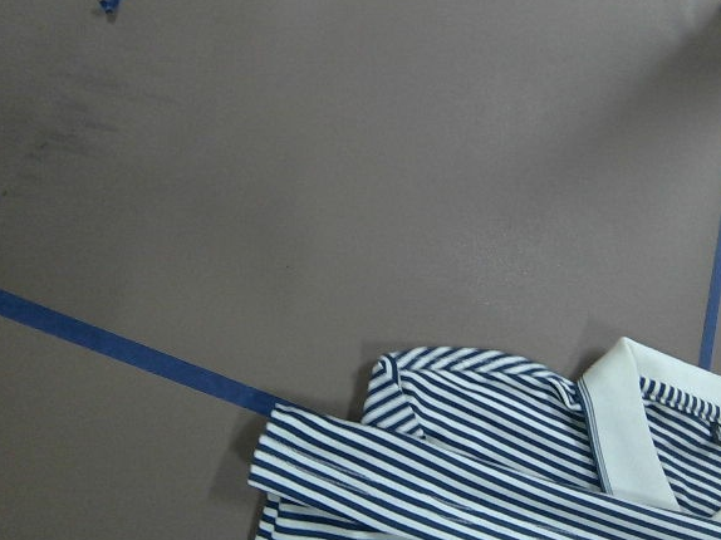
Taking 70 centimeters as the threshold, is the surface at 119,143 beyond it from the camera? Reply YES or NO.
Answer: NO
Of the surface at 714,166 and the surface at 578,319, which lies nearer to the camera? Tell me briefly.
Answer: The surface at 578,319 is in front.
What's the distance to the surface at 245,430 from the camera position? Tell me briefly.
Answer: 27.4 centimeters from the camera.
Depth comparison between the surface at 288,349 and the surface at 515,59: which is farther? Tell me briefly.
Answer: That's the surface at 515,59.
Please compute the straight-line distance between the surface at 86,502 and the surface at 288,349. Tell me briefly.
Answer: Around 10.7 centimeters, point to point.
